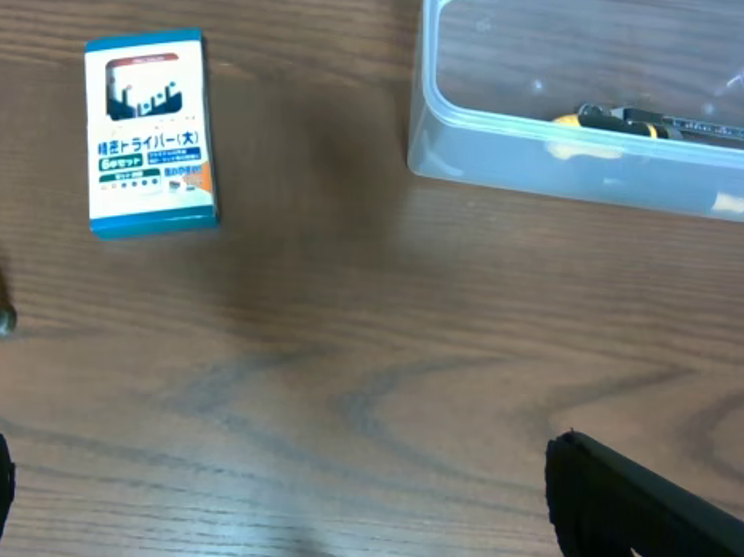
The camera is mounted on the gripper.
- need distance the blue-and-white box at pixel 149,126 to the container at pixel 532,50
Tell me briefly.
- I'd say 271 millimeters.
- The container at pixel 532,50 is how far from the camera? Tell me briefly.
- 364 millimeters or so.
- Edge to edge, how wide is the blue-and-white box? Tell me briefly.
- Around 77 millimeters across.
